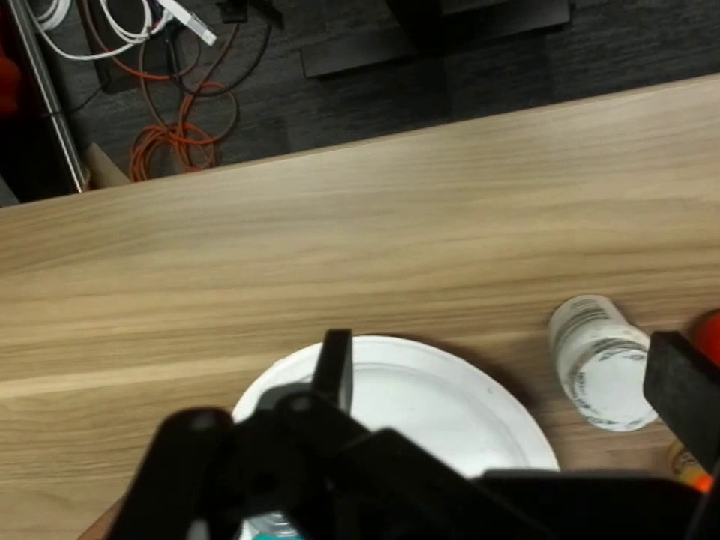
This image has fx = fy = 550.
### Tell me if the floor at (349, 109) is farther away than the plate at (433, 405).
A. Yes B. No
A

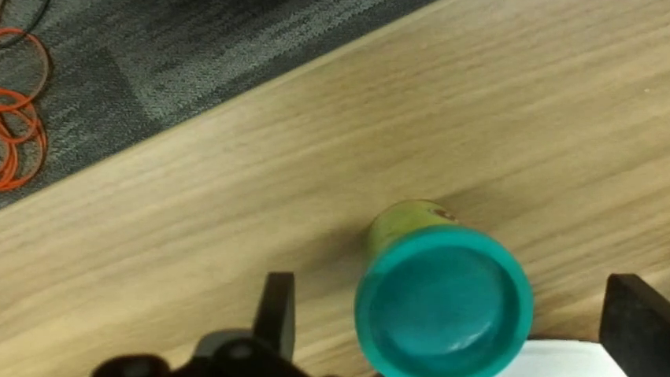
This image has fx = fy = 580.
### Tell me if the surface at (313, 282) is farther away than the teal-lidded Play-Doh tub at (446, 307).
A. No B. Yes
B

